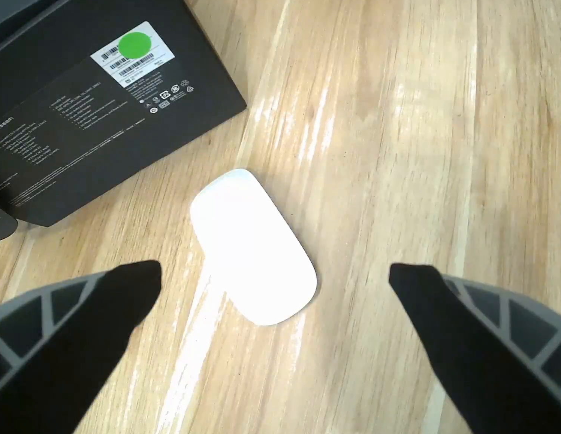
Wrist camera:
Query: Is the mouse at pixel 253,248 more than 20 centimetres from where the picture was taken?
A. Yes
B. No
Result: A
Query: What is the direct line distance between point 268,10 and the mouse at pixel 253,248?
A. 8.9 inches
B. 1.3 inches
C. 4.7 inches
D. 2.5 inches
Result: A
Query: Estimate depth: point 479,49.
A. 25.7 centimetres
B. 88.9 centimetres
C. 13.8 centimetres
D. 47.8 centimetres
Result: A
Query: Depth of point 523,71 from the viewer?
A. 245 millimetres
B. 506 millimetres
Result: A
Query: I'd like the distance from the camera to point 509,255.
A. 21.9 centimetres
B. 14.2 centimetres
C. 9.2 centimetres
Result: A
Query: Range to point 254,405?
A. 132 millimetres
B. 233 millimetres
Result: B
